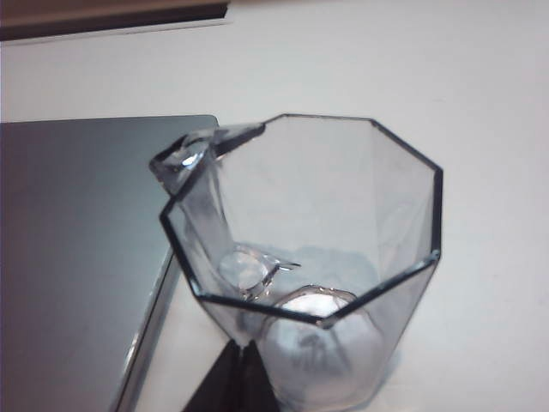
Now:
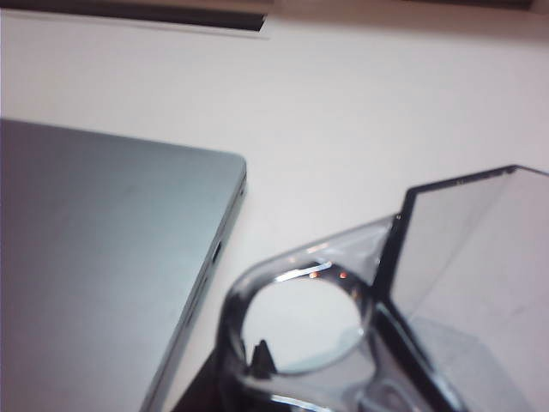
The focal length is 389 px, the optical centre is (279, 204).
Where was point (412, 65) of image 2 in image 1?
[354, 19]
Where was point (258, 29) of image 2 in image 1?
[223, 16]
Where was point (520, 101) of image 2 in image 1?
[444, 30]
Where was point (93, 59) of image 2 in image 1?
[94, 67]
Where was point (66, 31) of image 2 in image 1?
[67, 50]
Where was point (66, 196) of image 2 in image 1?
[97, 158]
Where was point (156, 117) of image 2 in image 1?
[151, 99]
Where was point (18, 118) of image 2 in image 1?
[47, 120]
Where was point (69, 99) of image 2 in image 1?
[82, 100]
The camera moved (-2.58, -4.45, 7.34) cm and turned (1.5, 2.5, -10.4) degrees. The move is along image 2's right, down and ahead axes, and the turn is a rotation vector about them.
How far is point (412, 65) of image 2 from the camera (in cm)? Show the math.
Match in image 1: (354, 19)
Lens distortion: small
Without the rotation = (354, 19) rotated by (-1.5, -2.5, 10.4) degrees = (366, 48)
Shift in x = 366 - 412 = -46 px
Pixels from centre = 366 - 279 = 87 px
Depth = (focal length * move right - pixels from centre * move ahead) / shift = (389 * (-2.58) - 87 * 7.34) / (-46) = (-1003.62 - 638.58) / (-46) = -1642.2 / (-46) = 35.7 cm
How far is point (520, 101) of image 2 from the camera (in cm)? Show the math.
Match in image 1: (444, 30)
Lens distortion: small
Without the rotation = (444, 30) rotated by (-1.5, -2.5, 10.4) degrees = (450, 75)
Shift in x = 450 - 520 = -70 px
Pixels from centre = 450 - 279 = 171 px
Depth = (focal length * move right - pixels from centre * move ahead) / shift = (389 * (-2.58) - 171 * 7.34) / (-70) = (-1003.62 - 1255.14) / (-70) = -2258.76 / (-70) = 32.3 cm
